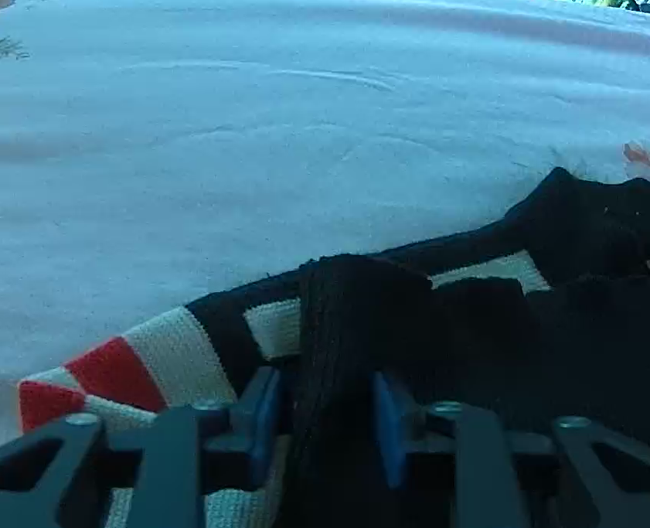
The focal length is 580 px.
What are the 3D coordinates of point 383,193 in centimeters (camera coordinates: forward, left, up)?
(23.4, -2.4, 2.9)

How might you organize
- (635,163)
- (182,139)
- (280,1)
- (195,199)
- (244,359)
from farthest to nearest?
(280,1) → (635,163) → (182,139) → (195,199) → (244,359)

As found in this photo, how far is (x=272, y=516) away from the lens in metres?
0.14

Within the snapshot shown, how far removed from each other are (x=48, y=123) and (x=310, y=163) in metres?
0.12

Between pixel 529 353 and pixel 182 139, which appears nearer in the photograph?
pixel 529 353

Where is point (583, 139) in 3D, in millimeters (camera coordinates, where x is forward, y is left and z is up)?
(279, -137, 65)

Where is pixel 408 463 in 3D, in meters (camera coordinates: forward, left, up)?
(0.096, -0.015, -0.035)

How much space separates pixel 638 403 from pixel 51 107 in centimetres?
27.6

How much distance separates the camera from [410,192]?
236mm

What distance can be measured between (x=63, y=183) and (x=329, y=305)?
12.9 cm

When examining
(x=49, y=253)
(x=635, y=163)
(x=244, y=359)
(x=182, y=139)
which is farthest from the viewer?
(x=635, y=163)

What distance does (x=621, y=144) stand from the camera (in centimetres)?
28.2

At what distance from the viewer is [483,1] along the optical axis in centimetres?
37.8

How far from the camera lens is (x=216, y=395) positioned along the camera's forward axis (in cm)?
16.2

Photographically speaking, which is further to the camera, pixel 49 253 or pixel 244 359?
pixel 49 253

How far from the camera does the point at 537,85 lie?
310 millimetres

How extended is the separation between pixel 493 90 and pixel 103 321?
0.23 m

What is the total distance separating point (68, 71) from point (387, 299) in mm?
214

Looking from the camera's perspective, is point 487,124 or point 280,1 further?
point 280,1

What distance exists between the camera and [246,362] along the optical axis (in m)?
0.17

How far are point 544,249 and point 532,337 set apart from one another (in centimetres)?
5.0

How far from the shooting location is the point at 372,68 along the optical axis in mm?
297

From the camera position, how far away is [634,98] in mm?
319
